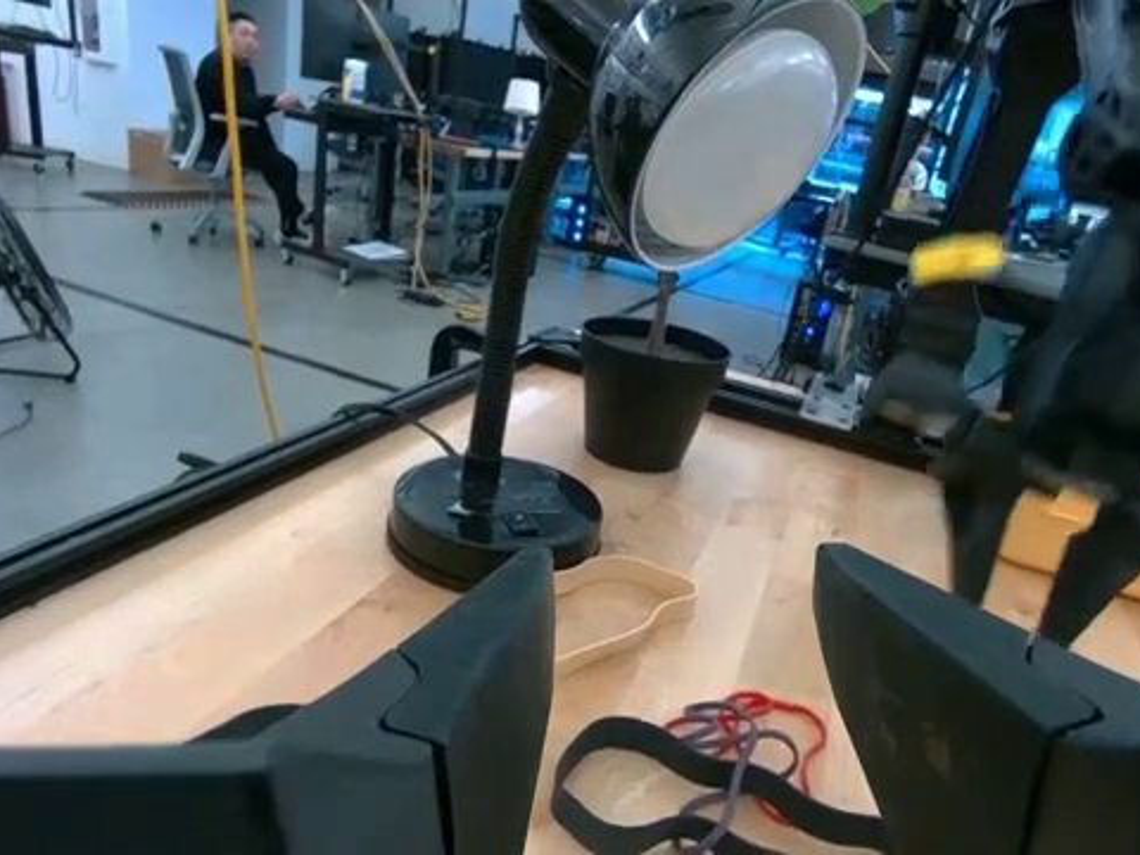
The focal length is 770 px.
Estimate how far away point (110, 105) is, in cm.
501.1
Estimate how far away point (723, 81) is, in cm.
28.3
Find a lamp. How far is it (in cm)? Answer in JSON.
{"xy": [706, 84], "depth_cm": 28.2}
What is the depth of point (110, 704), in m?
0.297
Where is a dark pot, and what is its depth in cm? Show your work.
Position in the image: (647, 393)
Opposite edges: (586, 382), (703, 411)
Apparent size = √((703 − 586)² + (411 − 382)²) = 121 px
Real size ≈ 9.2 cm
Distance from the camera = focal length × real size / apparent size = 770 × 9.2 / 121 = 58.5 cm
